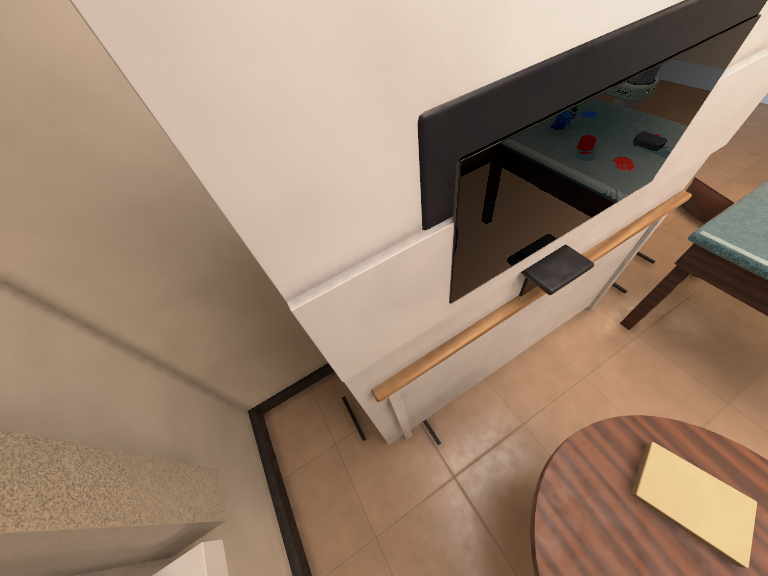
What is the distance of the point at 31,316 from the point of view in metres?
0.756

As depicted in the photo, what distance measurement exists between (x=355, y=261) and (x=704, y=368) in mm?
2130

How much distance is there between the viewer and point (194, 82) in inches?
9.78

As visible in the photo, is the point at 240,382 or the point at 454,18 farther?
the point at 240,382

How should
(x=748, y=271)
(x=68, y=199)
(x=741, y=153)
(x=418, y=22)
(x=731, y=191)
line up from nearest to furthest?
(x=418, y=22)
(x=68, y=199)
(x=748, y=271)
(x=731, y=191)
(x=741, y=153)

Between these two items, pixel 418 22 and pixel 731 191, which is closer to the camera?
pixel 418 22

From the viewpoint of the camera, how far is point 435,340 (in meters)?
0.907

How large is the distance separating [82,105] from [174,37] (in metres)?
0.626

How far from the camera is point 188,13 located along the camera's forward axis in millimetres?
222

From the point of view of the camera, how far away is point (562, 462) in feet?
2.799

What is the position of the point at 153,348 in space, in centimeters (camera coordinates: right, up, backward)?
(-84.7, -22.2, -108.4)

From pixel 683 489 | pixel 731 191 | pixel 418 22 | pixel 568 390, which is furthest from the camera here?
pixel 731 191

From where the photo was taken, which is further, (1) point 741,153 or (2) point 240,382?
(1) point 741,153

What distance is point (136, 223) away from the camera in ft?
2.610

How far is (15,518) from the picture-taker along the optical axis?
40.3cm

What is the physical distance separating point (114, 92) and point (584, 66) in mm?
896

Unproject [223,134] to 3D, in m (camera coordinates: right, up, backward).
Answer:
(-0.154, 0.147, -0.283)

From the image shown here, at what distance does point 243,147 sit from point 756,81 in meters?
1.350

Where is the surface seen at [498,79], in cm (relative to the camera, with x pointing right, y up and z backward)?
(15.6, 28.4, -40.2)

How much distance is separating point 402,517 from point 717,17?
1.869m

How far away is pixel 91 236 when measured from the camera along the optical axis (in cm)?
76.3

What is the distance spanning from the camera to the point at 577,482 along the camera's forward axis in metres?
0.822

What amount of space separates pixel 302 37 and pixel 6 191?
82.3cm
